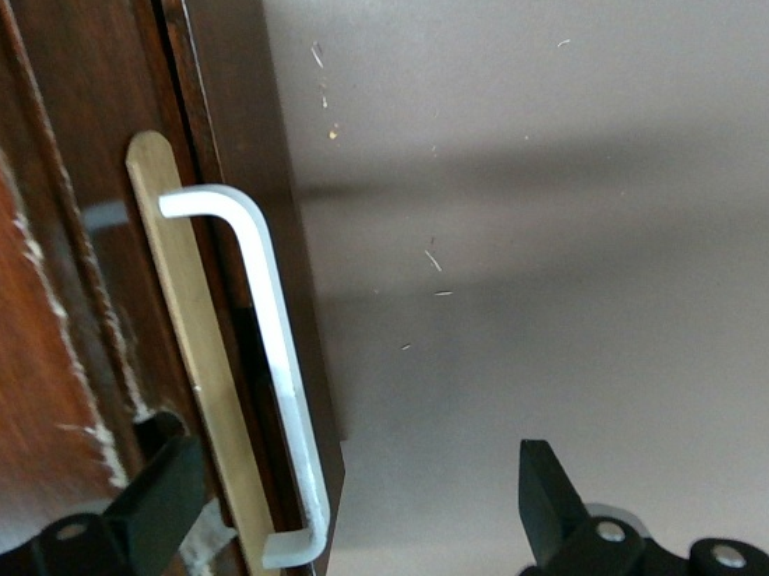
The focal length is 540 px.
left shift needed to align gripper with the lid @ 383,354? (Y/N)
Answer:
This photo doesn't show any lid.
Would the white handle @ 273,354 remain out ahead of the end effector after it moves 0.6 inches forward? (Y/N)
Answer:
Y
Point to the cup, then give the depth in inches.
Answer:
I don't see any cup in this image.
